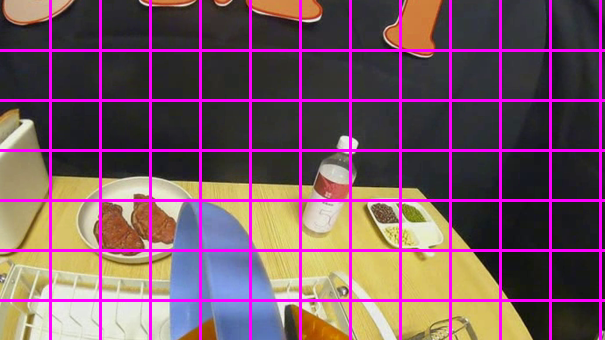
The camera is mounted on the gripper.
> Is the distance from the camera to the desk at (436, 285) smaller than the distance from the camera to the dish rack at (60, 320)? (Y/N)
N.
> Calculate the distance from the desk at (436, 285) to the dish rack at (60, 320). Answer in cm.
57.1
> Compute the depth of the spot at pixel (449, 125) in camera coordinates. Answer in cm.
71.6
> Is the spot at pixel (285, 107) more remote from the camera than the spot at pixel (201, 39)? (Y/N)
Y.
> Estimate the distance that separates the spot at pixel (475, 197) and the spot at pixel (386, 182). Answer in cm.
35.8
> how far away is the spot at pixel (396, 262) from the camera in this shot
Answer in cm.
46.6
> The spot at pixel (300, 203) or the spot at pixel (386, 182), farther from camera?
spot at pixel (386, 182)
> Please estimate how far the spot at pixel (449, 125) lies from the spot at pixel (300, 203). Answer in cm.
49.4
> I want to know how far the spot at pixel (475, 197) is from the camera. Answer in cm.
83.7
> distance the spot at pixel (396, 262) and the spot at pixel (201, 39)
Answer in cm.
57.8
